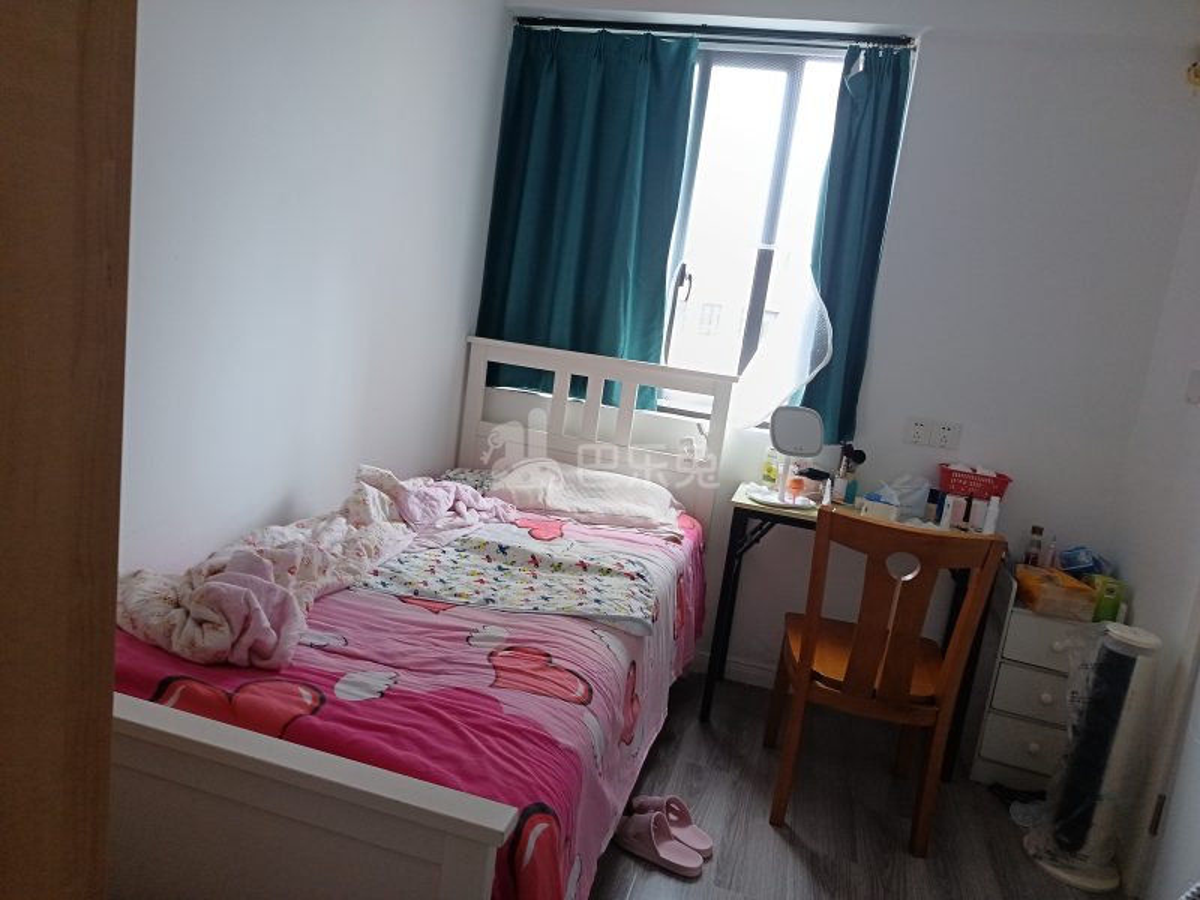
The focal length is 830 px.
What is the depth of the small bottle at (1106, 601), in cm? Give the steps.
Edge pixels: (1109, 577), (1106, 621)
True size across the view ≈ 13.3 cm
Size in the image = √((1109 − 1106)² + (621 − 577)²) = 44 px
Distance from the camera = focal length × true size / size in the image = 830 × 13.3 / 44 = 250.9 cm
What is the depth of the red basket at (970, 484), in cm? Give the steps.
Edge pixels: (937, 474), (1009, 486)
True size across the view ≈ 23.6 cm
Size in the image = √((1009 − 937)² + (486 − 474)²) = 73 px
Distance from the camera = focal length × true size / size in the image = 830 × 23.6 / 73 = 268.3 cm
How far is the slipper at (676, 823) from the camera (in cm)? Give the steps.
Edge pixels: (634, 799), (713, 849)
True size across the view ≈ 24.0 cm
Size in the image = √((713 − 634)² + (849 − 799)²) = 93 px
Distance from the camera = focal length × true size / size in the image = 830 × 24.0 / 93 = 214.2 cm
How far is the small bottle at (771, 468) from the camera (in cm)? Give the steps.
Edge pixels: (772, 448), (768, 485)
True size across the view ≈ 12.8 cm
Size in the image = √((772 − 768)² + (485 − 448)²) = 37 px
Distance from the camera = focal length × true size / size in the image = 830 × 12.8 / 37 = 287.1 cm
